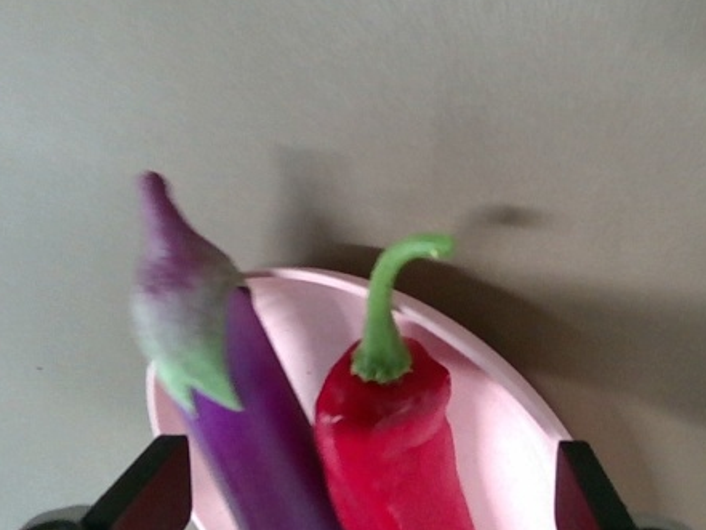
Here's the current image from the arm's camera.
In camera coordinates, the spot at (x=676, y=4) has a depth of 5.3 inches.
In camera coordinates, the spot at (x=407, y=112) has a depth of 7.2 inches.
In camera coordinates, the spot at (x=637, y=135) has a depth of 5.9 inches.
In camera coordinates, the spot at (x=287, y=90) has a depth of 8.0 inches.
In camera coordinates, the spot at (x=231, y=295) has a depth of 7.3 inches.
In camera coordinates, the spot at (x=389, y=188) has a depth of 7.8 inches.
